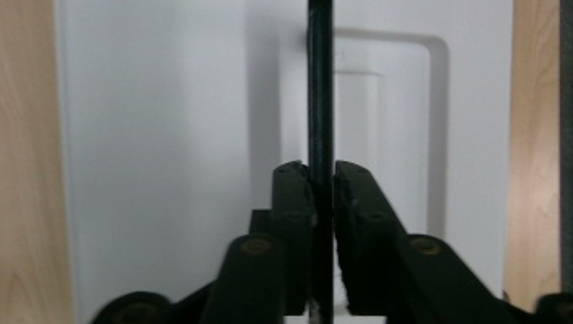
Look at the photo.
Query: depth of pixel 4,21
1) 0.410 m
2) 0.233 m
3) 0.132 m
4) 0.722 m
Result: 2
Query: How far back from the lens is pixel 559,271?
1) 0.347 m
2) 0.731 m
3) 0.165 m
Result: 1
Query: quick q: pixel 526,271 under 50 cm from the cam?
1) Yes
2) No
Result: 1
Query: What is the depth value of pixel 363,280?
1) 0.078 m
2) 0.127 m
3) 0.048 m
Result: 1
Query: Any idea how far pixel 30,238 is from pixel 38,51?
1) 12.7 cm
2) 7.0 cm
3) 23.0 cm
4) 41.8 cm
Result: 1
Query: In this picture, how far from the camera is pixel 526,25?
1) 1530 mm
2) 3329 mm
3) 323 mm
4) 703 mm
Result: 3
